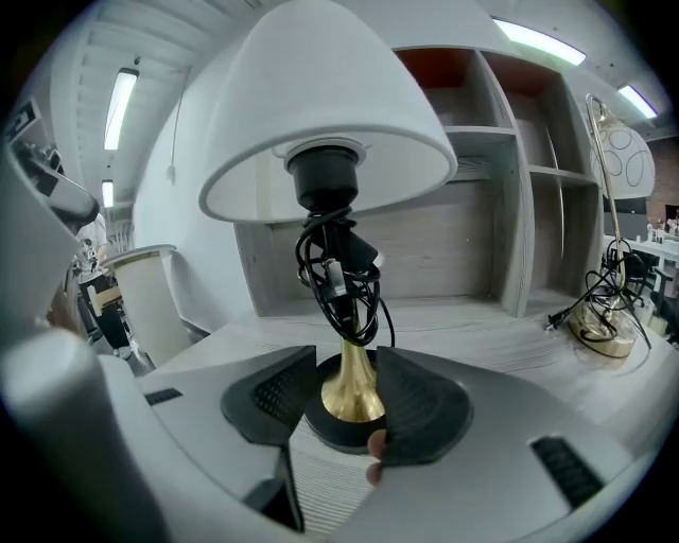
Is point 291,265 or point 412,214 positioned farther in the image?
point 291,265

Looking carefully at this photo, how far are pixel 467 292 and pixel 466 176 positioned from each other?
0.279 meters

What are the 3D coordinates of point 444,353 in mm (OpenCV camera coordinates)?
(152, 125, 199)

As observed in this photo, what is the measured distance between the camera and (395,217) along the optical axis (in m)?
0.370

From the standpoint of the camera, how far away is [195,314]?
1026 millimetres

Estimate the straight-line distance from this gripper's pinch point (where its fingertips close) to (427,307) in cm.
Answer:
30.9

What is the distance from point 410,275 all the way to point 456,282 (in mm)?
122

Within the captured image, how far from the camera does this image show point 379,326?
30.3 cm

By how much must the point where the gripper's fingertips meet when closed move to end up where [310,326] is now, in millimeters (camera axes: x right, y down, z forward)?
(-62, 71, 232)

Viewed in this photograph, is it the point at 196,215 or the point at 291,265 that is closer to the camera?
the point at 291,265

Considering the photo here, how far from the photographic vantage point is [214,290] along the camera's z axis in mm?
774

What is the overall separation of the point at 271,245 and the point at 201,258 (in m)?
0.655

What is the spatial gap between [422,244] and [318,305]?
1.034 feet

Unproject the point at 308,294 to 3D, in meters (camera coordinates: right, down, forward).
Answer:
(-0.108, 0.079, 0.505)

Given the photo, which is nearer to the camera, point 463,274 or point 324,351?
point 324,351

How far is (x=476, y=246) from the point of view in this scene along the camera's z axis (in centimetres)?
31.6

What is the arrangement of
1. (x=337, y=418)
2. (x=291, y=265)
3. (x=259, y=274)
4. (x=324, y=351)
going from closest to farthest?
1. (x=337, y=418)
2. (x=324, y=351)
3. (x=259, y=274)
4. (x=291, y=265)

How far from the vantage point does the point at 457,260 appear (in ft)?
1.119

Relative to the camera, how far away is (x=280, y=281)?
1.654 feet

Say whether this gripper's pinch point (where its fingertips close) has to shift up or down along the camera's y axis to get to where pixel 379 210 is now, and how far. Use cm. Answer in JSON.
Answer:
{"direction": "up", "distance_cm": 20.0}

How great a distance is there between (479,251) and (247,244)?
0.587 metres

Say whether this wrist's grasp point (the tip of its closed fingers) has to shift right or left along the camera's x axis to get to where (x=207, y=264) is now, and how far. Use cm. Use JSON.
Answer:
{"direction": "left", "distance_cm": 73.9}

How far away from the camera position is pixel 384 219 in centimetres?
37.9

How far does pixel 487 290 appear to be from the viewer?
0.325 m

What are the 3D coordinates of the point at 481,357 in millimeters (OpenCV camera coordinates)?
(198, 126, 168)

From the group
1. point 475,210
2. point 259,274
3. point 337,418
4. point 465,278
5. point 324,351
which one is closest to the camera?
point 337,418

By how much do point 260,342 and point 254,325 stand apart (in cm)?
9.1
